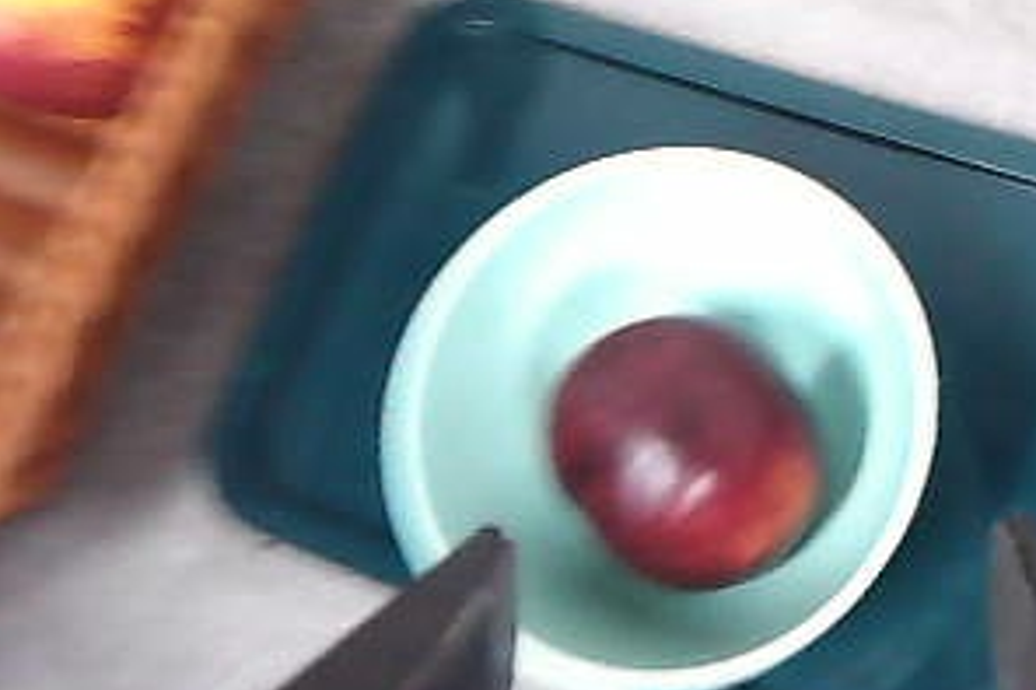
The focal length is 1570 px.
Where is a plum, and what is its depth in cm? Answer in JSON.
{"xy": [687, 453], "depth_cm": 33.3}
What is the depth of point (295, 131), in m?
0.454
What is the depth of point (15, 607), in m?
0.416
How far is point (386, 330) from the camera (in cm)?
42.3
